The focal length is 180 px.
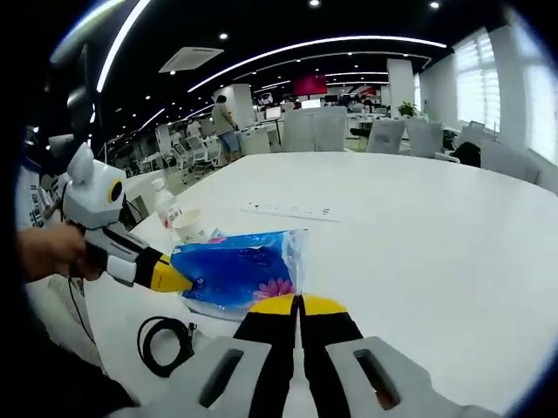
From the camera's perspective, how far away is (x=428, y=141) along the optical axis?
1329 mm

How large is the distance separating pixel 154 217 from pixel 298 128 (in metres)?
0.999

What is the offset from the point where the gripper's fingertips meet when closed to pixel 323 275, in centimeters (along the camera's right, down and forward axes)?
(4.3, 5.3, 17.0)

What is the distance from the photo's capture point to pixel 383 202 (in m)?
0.466

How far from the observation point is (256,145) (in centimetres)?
374.0

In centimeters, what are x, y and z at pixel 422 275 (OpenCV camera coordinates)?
(22.9, 11.2, 25.1)

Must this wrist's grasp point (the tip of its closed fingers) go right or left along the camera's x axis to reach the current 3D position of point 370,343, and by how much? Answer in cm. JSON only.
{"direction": "right", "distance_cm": 1.8}

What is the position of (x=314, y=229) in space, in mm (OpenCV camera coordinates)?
(49, 39, 409)

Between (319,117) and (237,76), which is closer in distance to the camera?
(319,117)

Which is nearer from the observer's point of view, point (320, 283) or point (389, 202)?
point (320, 283)

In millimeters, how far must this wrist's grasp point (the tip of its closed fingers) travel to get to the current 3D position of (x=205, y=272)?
96

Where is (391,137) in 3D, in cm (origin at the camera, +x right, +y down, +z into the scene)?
(85.4, -64.8, 133.5)

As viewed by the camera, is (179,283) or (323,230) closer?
(179,283)

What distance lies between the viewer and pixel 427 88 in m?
3.009

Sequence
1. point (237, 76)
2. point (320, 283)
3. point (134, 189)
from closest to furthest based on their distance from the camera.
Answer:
1. point (320, 283)
2. point (134, 189)
3. point (237, 76)

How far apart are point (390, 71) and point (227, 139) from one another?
482.4cm

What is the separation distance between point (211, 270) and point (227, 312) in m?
0.041

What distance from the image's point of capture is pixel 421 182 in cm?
54.5

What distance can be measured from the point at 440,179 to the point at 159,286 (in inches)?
33.79

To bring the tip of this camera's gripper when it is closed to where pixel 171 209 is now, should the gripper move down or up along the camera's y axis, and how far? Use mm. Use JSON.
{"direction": "up", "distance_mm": 61}

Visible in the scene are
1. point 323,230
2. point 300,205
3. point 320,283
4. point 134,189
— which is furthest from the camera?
point 134,189

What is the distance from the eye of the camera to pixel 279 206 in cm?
51.4

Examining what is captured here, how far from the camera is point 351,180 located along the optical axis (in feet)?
1.988

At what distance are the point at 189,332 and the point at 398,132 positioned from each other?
5.762ft

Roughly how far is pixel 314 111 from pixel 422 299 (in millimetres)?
1135

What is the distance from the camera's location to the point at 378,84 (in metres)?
4.549

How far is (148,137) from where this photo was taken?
4.395m
